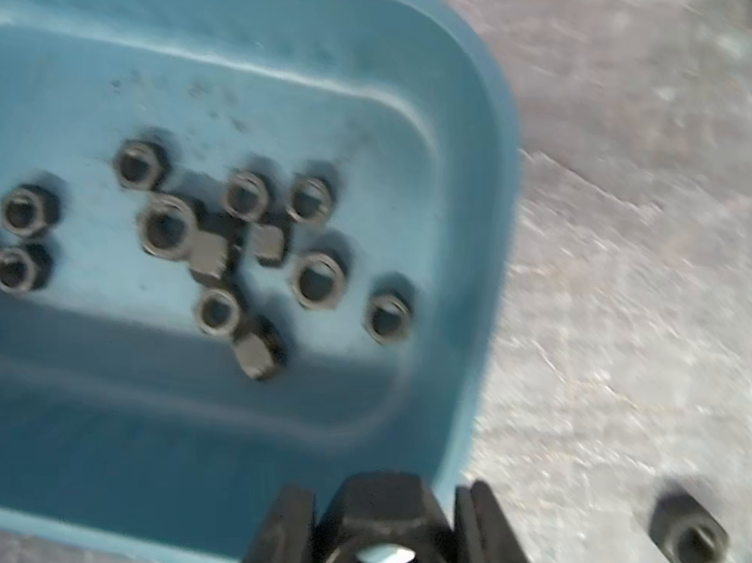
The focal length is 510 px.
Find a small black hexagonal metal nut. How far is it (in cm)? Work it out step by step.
Position in the image: (688, 534)
Opposite edges: (663, 554), (710, 514)
Span in the image = √((710 - 663)² + (554 - 514)²) = 62 px
True span ≈ 2.3 cm
Distance = focal length × true span / span in the image = 510 × 2.3 / 62 = 18.9 cm
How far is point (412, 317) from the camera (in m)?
0.202
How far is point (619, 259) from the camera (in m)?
0.205
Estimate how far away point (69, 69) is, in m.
0.204
